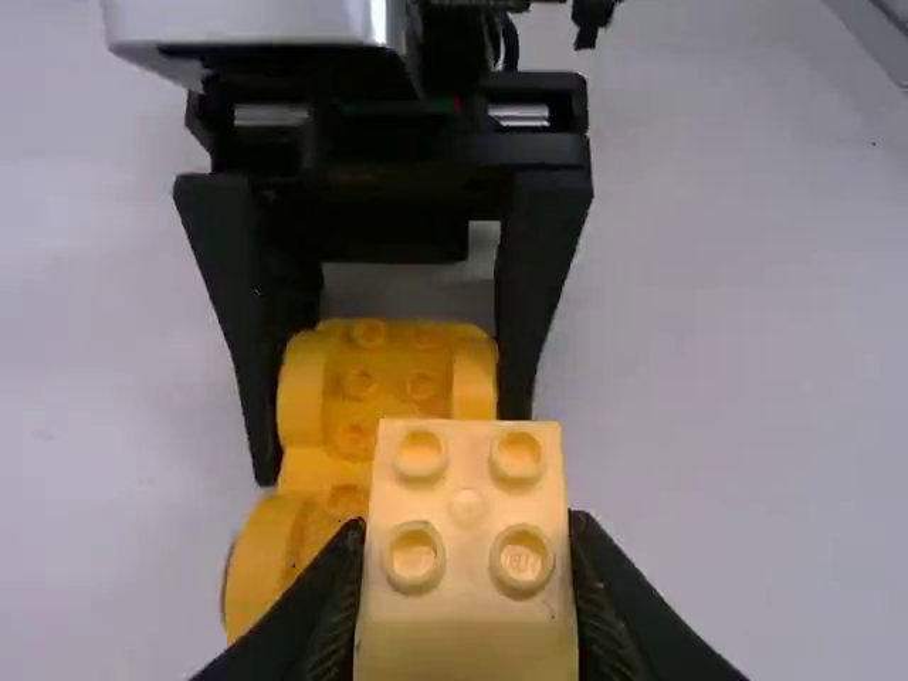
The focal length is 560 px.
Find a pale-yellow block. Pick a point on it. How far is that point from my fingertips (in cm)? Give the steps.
Where the fingertips would meet: pixel (469, 546), depth ≈ 9.5 cm
Pale-yellow block: pixel (468, 612), depth ≈ 7.8 cm
Ahead = object depth - fingertip depth = 7.8 - 9.5 = -1.7 cm
Right of the fingertips ≈ 0.0 cm
Down from the fingertips ≈ 0.3 cm
Straight-line distance = √(ahead² + right² + down²) = √((-1.7)² + 0.0² + 0.3²) = 1.7 cm
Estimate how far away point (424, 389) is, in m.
0.142
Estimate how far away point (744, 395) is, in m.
0.178
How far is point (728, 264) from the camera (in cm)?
21.0
